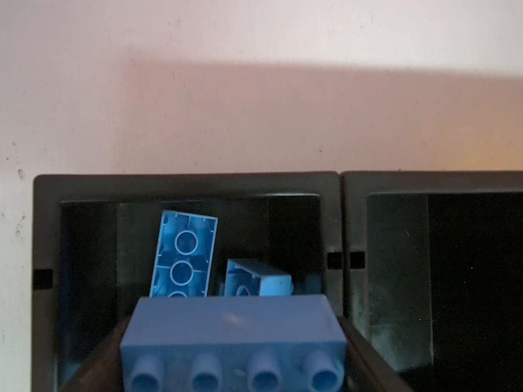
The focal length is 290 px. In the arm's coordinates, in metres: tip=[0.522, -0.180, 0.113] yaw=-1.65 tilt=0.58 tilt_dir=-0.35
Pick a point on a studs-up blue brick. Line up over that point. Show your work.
Studs-up blue brick: at (232, 365)
Where the gripper would land: (232, 335)
Error right in the image ≈ -0.004 m
Error up in the image ≈ 0.004 m
Image right, in the arm's axes = (cos(yaw), sin(yaw)) = (cos(-1.65), sin(-1.65)) = (-0.079, -0.997)
Image up, in the arm's axes = (-sin(yaw), cos(yaw)) = (0.997, -0.079)
Move = error right × image right + error up × image up = -0.004 × (-0.079, -0.997) + 0.004 × (0.997, -0.079) = (0.004, 0.004) m
Goal = tip + move = (0.522, -0.180) + (0.004, 0.004) = (0.526, -0.176) m
Length of the move = √(0.004² + 0.004²) = 0.006 m
Lined up already (within 0.02 m)? 0.006 < 0.02, so yes
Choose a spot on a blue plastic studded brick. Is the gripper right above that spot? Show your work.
Blue plastic studded brick: at (187, 234)
Where the gripper would land: (232, 335)
Error right in the image ≈ -0.014 m
Error up in the image ≈ 0.024 m
Image right, in the arm's axes = (cos(yaw), sin(yaw)) = (cos(-1.65), sin(-1.65)) = (-0.079, -0.997)
Image up, in the arm's axes = (-sin(yaw), cos(yaw)) = (0.997, -0.079)
Move = error right × image right + error up × image up = -0.014 × (-0.079, -0.997) + 0.024 × (0.997, -0.079) = (0.025, 0.012) m
Goal = tip + move = (0.522, -0.180) + (0.025, 0.012) = (0.547, -0.168) m
Length of the move = √(0.025² + 0.012²) = 0.028 m
Lined up (within 0.02 m)? 0.028 ≥ 0.02, so no
